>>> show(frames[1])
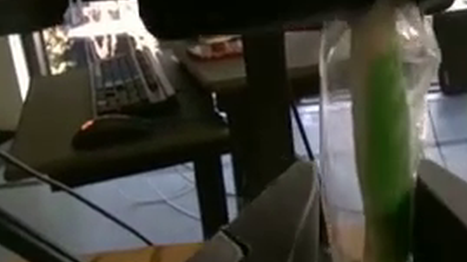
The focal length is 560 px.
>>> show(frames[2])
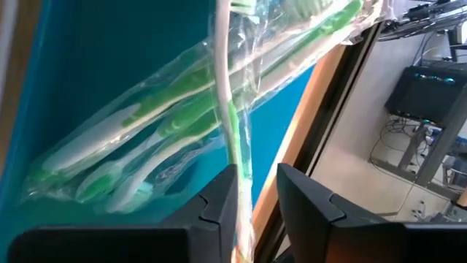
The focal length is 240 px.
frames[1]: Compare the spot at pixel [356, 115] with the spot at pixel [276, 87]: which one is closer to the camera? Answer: the spot at pixel [356, 115]
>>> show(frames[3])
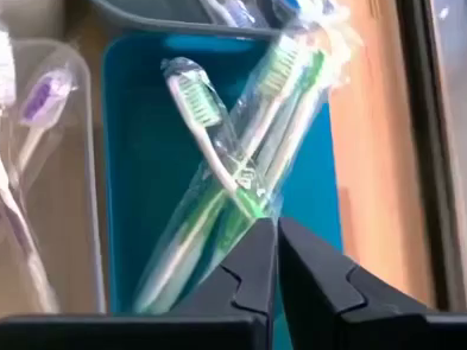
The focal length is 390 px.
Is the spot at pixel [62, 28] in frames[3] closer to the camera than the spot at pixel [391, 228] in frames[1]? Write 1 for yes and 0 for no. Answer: 0
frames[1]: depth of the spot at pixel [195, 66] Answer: approximately 108.2 centimetres
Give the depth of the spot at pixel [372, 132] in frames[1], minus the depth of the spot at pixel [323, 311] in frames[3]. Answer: 2.7 centimetres
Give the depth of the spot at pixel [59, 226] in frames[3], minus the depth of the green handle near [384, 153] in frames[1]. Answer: 11.2 centimetres
